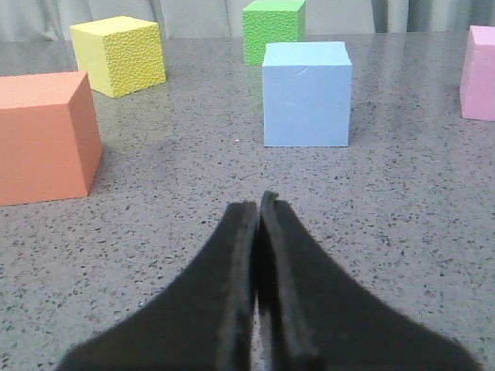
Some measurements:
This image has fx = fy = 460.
Is the pale blue block at (307, 75) wider than what fits between fingers that open to 0.025 m?
(A) Yes
(B) No

A

From where the camera sits, is the pale blue block at (307, 75) closer or farther than the green cube at (270, 21)?
(A) closer
(B) farther

A

